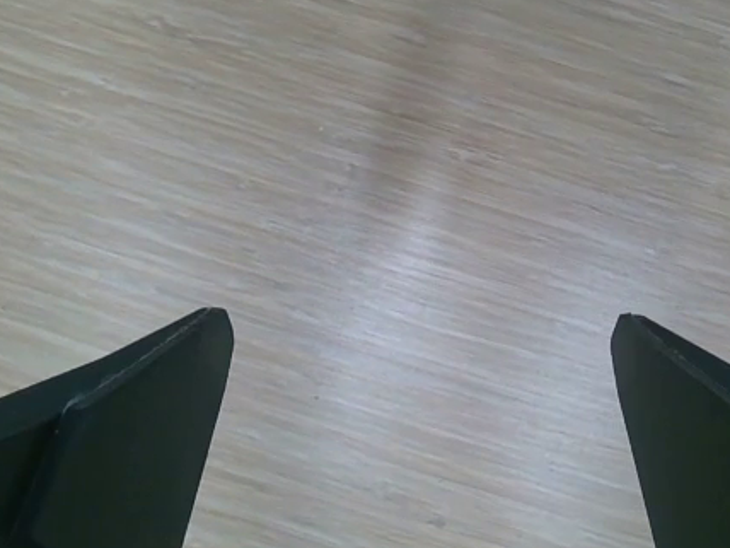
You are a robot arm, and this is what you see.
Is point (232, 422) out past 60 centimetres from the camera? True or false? false
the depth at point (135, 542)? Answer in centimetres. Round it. It's about 11 centimetres away.
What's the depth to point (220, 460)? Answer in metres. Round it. It's about 0.38 metres away.
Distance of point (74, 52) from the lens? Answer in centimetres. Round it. The camera is 34 centimetres from point (74, 52).
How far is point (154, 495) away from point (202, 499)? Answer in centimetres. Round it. Around 29 centimetres.
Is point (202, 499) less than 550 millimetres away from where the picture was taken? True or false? true
